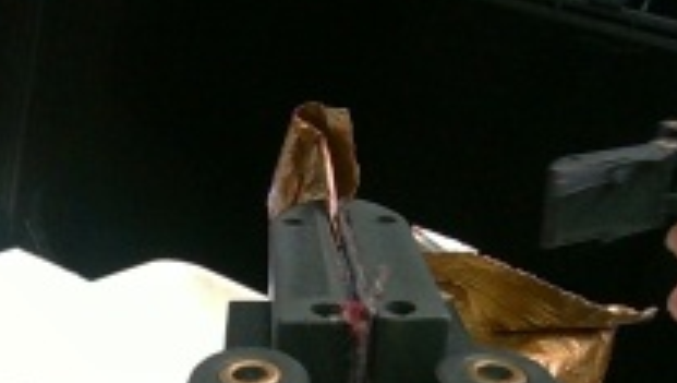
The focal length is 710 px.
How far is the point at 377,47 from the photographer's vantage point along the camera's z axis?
45.79 inches

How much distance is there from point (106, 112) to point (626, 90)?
909 millimetres

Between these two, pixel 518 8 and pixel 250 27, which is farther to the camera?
pixel 250 27

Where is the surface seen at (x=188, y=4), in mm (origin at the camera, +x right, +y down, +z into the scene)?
(-274, -335, 1284)

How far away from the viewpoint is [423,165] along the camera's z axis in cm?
114.6

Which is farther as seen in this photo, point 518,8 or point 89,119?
point 89,119

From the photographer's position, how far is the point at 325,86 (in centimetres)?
119.3

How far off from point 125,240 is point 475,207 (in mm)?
695

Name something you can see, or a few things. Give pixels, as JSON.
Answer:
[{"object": "shiny gold foil packet", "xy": [534, 315]}]

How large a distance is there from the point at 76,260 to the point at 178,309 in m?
1.113

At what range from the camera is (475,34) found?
3.659ft

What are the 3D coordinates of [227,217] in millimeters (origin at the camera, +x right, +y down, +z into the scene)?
(-206, 48, 1289)

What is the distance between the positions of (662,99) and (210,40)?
2.382ft

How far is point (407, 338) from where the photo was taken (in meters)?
0.074

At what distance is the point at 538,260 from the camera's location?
1.088 metres

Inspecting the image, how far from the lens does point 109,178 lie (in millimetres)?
1383

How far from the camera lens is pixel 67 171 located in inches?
55.65

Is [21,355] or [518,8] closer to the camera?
[21,355]
